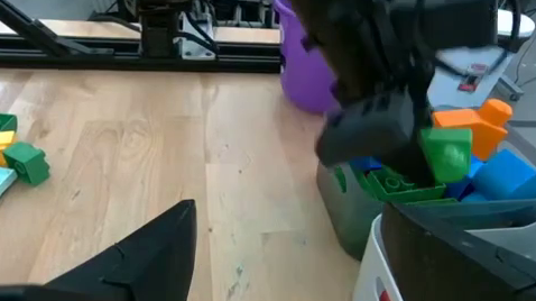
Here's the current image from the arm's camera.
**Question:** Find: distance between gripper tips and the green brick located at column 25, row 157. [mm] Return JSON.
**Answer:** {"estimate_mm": 318}

